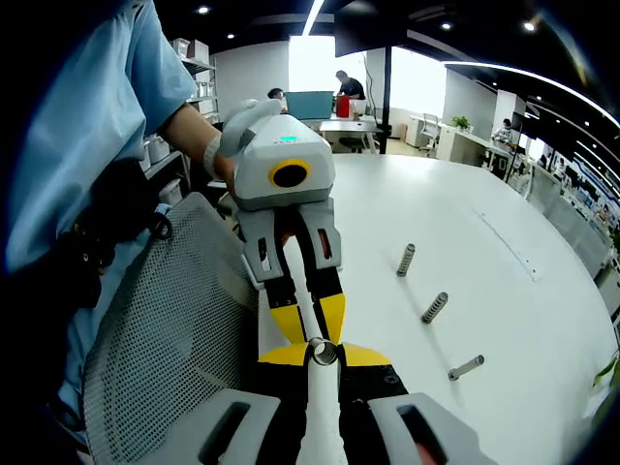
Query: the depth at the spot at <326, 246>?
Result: roughly 0.17 m
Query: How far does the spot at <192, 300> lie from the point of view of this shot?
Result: roughly 0.20 m
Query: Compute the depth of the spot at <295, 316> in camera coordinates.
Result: roughly 0.14 m
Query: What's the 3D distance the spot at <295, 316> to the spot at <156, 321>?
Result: roughly 0.15 m
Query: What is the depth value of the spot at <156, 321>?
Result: roughly 0.15 m
